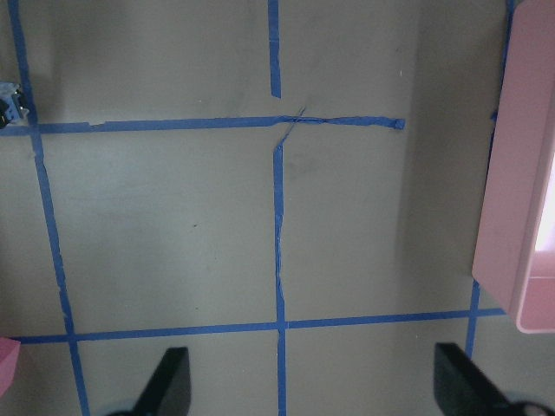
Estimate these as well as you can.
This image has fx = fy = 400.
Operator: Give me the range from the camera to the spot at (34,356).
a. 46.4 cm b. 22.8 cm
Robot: a. 46.4 cm
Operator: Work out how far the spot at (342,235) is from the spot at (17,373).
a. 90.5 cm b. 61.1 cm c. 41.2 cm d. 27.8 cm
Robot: c. 41.2 cm
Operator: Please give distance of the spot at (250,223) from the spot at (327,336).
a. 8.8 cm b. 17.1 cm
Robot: b. 17.1 cm
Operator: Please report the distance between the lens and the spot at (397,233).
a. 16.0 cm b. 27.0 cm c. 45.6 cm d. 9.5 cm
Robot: c. 45.6 cm
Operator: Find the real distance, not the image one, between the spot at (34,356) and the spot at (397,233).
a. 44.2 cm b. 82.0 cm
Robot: a. 44.2 cm
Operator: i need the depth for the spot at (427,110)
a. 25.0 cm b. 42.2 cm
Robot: b. 42.2 cm
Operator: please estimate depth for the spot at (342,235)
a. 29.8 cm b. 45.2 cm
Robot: b. 45.2 cm
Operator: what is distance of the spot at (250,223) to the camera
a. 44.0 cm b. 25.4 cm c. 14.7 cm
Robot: a. 44.0 cm
